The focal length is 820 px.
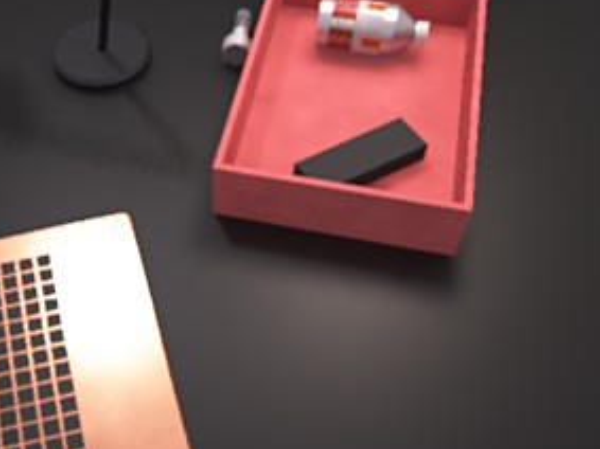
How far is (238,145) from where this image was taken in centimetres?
95.8

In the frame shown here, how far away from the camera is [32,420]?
0.725m

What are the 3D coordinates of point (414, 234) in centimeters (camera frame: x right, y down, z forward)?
(11.6, 1.0, 88.0)

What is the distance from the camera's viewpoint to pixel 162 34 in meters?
1.088

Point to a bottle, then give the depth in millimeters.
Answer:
(367, 26), 1034 millimeters

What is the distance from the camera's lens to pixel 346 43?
104.9 cm

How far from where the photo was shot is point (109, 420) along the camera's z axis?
733mm

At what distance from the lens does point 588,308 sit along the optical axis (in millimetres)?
870

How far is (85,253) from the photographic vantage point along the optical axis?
84.6 centimetres

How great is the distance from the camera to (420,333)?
83.4 centimetres

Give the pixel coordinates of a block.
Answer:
(365, 155)

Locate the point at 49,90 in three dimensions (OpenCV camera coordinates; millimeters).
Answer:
(-317, -172, 1010)
